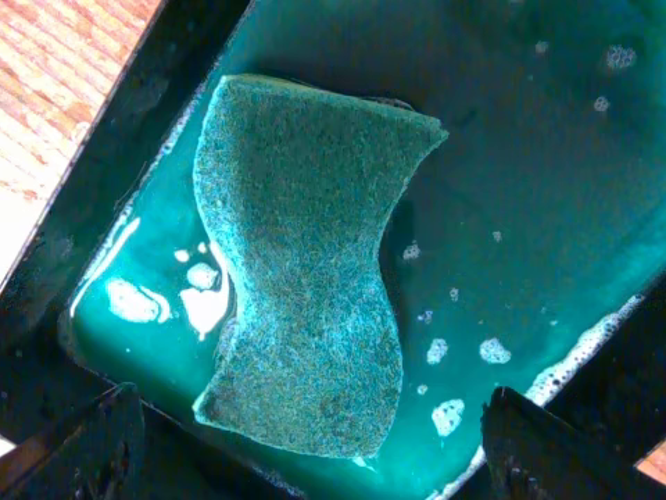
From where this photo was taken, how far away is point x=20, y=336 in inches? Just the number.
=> 5.8
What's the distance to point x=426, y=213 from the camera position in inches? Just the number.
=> 6.3
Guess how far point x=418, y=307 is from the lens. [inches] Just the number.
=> 6.6
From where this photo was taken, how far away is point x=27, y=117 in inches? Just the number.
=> 5.9
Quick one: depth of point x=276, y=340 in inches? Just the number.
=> 6.0
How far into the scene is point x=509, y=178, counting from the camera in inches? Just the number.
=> 6.2
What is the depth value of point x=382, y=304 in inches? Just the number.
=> 6.3
